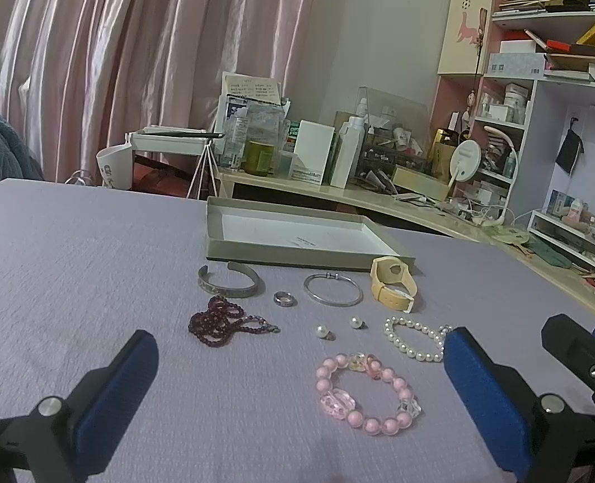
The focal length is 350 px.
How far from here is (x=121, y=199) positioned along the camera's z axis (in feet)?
1.79

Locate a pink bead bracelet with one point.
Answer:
(369,393)

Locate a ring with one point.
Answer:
[285, 299]

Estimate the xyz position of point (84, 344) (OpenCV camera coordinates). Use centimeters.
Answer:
(-16.8, 8.1, 22.4)

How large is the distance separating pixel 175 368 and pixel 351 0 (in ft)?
4.83

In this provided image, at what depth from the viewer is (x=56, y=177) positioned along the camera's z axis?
1043 millimetres

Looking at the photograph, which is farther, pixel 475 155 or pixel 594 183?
pixel 475 155

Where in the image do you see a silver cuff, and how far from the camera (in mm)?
(229, 280), 375 mm

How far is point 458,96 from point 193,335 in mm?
1605

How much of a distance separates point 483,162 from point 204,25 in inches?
45.53

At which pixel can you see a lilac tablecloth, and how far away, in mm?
(24,293), 251 mm

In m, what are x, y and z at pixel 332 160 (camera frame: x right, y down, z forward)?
(0.114, -0.262, 1.092)

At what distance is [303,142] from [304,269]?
682 mm

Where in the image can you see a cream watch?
(392, 284)

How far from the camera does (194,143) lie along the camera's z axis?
830 mm

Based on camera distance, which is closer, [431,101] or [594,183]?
[594,183]

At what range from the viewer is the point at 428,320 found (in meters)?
0.38

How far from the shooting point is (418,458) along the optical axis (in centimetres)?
19.0

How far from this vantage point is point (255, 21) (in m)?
1.10

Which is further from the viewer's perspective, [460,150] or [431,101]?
[431,101]

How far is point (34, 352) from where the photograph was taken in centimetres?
19.5

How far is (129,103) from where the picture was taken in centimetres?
107.0

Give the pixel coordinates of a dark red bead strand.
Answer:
(223, 318)
